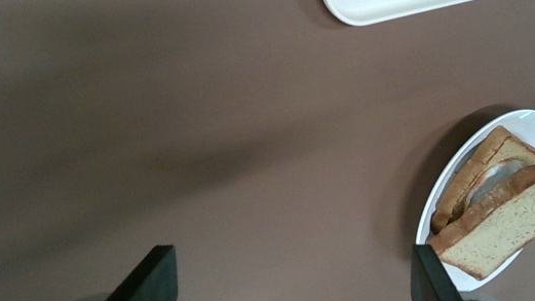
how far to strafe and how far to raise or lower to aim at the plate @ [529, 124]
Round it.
right: 23 centimetres, then up: 2 centimetres

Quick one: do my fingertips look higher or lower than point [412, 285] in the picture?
higher

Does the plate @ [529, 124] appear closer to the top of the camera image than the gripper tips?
yes

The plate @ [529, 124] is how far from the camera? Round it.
42 centimetres

